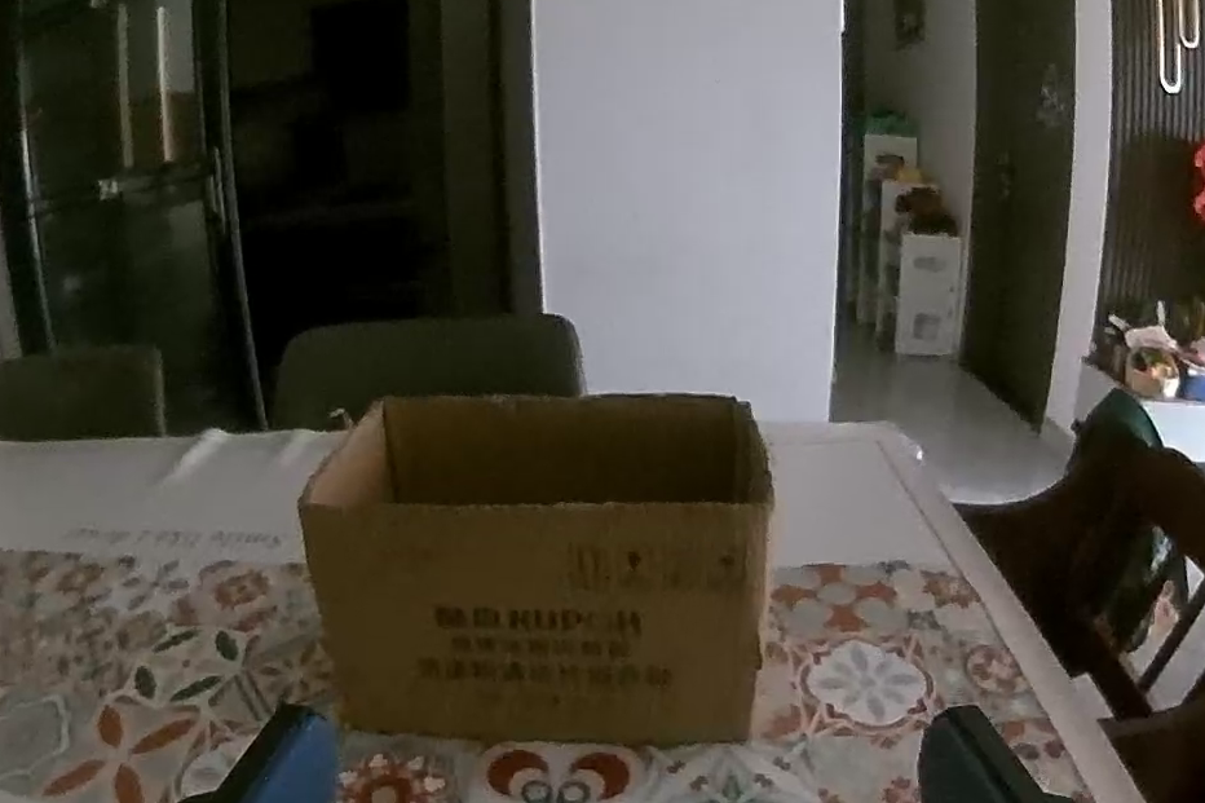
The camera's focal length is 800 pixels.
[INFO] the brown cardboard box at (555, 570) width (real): 22.4 centimetres
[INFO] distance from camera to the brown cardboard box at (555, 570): 36.8 centimetres
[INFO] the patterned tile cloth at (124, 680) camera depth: 45.8 centimetres
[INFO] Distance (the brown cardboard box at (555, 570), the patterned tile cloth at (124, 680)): 33.9 centimetres
